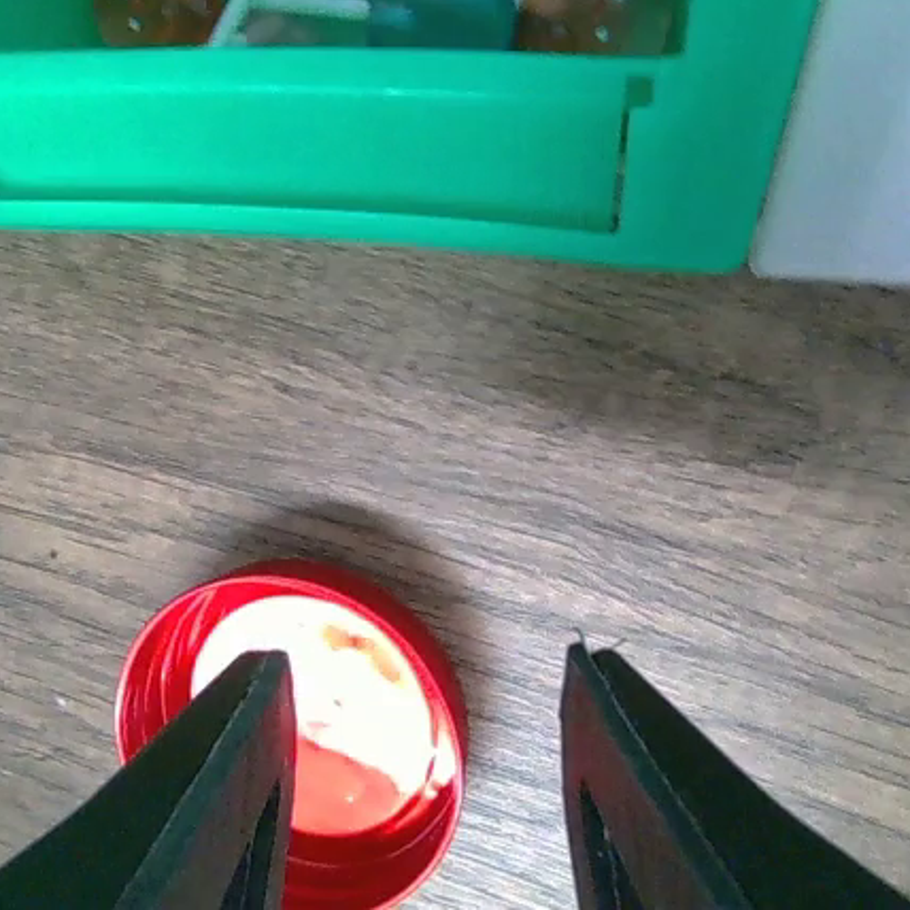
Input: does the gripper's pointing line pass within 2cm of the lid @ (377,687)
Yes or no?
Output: No.
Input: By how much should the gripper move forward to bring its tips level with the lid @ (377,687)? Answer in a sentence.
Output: Looking down the gripper's axis, the fingertips are behind the lid @ (377,687) by 4.1cm.
